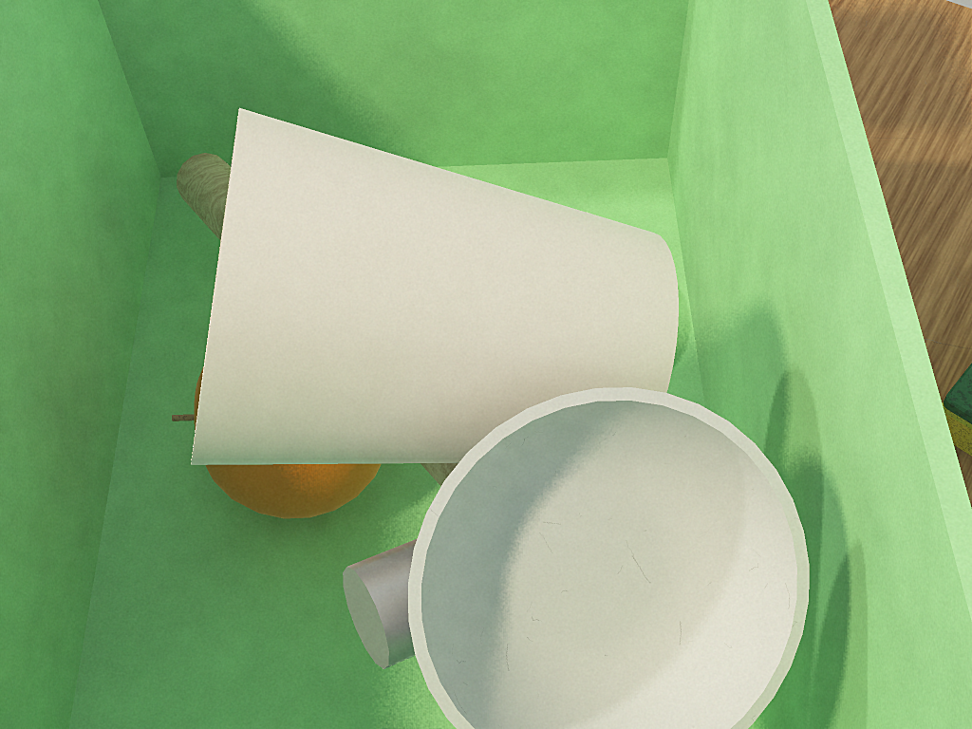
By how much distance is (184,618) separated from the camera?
46.6 centimetres

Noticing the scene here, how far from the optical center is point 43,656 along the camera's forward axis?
0.421 meters

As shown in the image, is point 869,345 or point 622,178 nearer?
point 869,345

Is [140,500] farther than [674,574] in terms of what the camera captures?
Yes

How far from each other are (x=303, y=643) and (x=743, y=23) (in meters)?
0.274

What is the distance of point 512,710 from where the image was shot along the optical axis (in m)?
0.292

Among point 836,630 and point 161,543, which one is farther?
point 161,543

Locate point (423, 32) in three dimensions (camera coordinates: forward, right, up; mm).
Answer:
(527, -27, 144)

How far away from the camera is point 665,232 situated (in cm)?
56.9

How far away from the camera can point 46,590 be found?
427mm

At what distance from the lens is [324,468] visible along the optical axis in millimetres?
438

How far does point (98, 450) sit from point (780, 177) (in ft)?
0.941

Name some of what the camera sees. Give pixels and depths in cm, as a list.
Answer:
- bowl (609, 571): 30.5 cm

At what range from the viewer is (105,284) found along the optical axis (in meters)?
0.505

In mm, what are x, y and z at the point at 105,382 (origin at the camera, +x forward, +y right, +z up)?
(500, -156, -7)

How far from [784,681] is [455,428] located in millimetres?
160

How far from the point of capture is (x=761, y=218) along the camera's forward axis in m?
0.394

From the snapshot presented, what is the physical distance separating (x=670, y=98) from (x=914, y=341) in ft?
1.046
